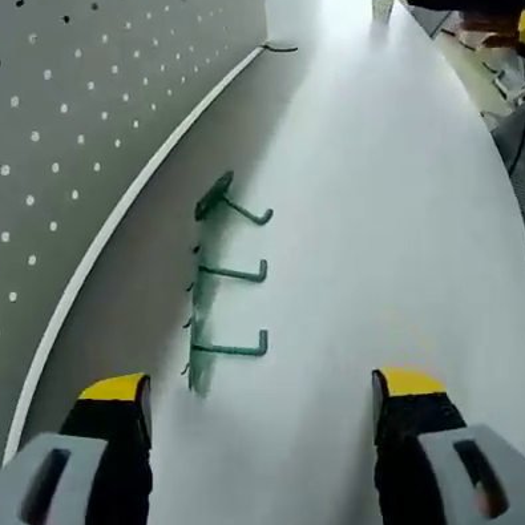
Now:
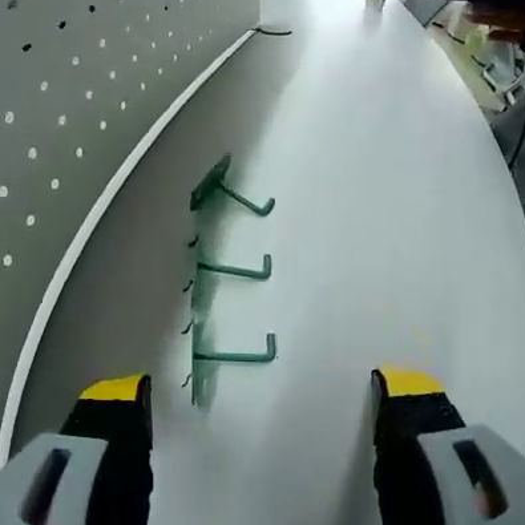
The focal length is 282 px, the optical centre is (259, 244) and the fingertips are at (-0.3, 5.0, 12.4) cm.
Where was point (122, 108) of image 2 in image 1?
[135, 127]
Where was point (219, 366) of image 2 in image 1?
[216, 357]
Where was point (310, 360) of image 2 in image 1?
[306, 359]
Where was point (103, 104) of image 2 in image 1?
[117, 123]
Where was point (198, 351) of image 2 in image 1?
[196, 343]
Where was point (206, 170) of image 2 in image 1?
[211, 184]
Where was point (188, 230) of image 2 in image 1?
[192, 238]
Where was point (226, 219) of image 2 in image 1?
[228, 229]
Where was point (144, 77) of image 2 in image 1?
[154, 98]
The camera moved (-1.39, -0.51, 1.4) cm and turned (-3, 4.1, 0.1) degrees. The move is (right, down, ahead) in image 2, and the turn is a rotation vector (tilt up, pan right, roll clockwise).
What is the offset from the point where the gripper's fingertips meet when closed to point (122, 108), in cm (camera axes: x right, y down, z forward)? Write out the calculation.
Same point in image 1: (135, 127)
Lens distortion: too large to triangulate
Depth ≈ 16.6 cm
Right of the camera ≈ -9.7 cm
Down from the camera ≈ -9.7 cm
Offset = (right, down, depth) − fingertips = (-9.7, -9.7, 16.6) − (-0.3, 5.0, 12.4) = (-9.4, -14.7, 4.2) cm
Between the fingers? no
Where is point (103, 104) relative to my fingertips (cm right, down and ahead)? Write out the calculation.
Same point in image 1: (117, 123)
Lens distortion: too large to triangulate
Depth ≈ 14.5 cm
Right of the camera ≈ -10.1 cm
Down from the camera ≈ -9.1 cm
Offset = (right, down, depth) − fingertips = (-10.1, -9.1, 14.5) − (-0.3, 5.0, 12.4) = (-9.8, -14.1, 2.1) cm
Between the fingers? no
